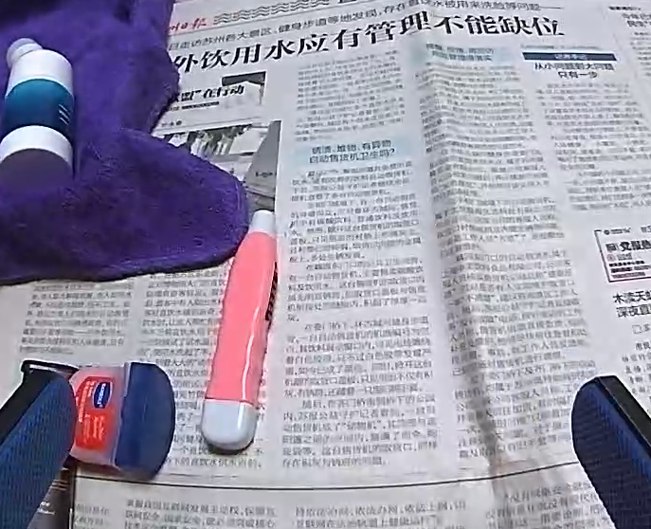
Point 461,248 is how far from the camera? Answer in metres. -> 0.208 metres.
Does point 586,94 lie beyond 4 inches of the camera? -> Yes.
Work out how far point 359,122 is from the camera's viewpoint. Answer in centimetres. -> 24.8 centimetres.
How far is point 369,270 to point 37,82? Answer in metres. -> 0.178 metres.
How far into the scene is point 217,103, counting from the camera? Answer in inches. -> 10.6 inches.
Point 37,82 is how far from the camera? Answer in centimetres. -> 24.3 centimetres.
